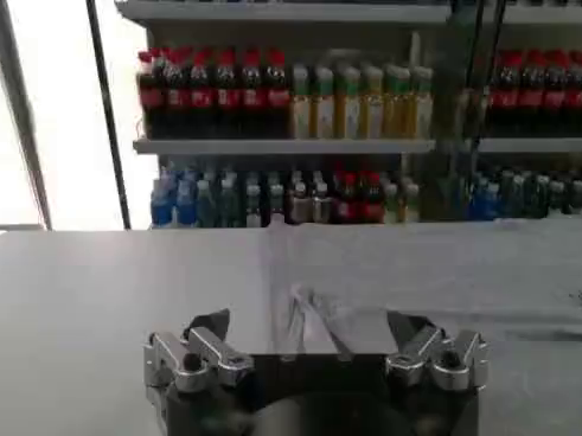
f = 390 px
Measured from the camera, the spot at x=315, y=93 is 44.9 in away.
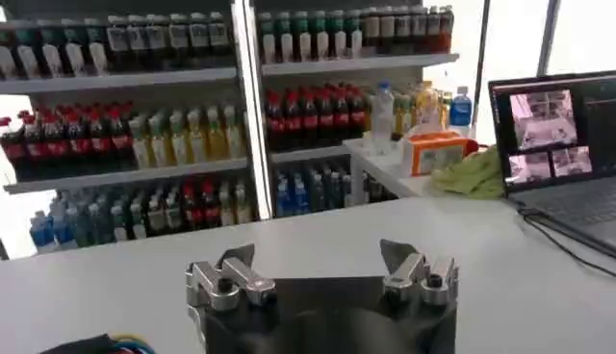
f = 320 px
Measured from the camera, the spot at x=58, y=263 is 20.6 in away.
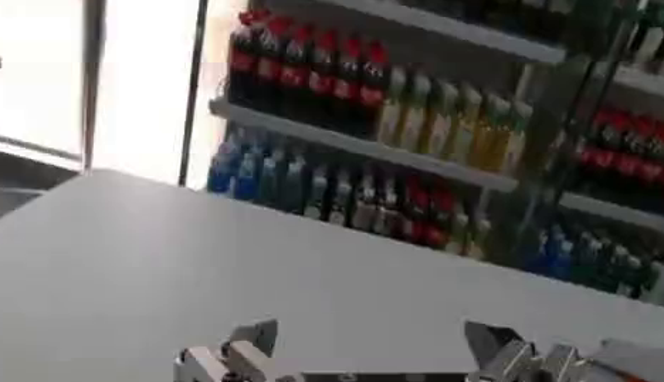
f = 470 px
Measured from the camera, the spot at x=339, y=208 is 54.4 in away.
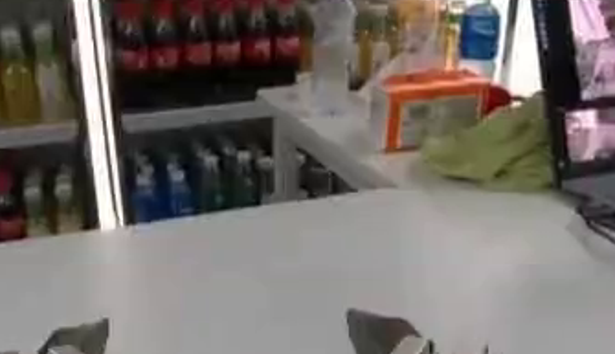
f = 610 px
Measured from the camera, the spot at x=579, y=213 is 25.9 in away.
